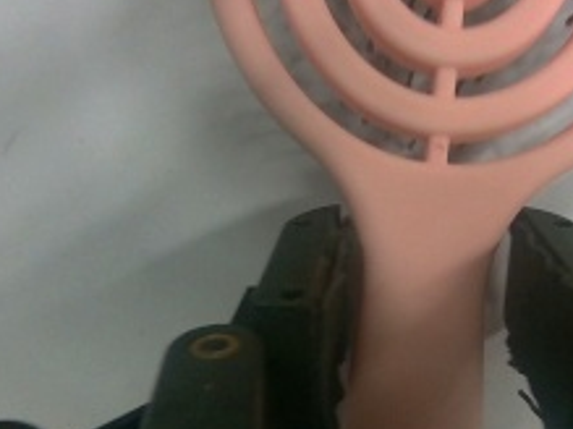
(1) Using depth, how far is point (257,132) from point (433,425)?
Options: 1.3 in | 2.5 in | 0.3 in | 0.6 in
Solution: 2.5 in
(2) Which lies at the greater depth: the hairbrush seen at (435,184) or point (249,171)?
Options: point (249,171) | the hairbrush seen at (435,184)
Solution: point (249,171)
(3) depth of point (40,105)
Options: 4.7 in | 9.1 in
Solution: 4.7 in
(4) Say which is more distant from the camera: point (433,425) or point (17,364).
Options: point (433,425) | point (17,364)
Solution: point (17,364)
(5) How much distance lies between point (17,364) and the hairbrush seen at (435,184), point to point?
Options: 7.7 in | 3.6 in | 0.8 in | 1.7 in
Solution: 3.6 in
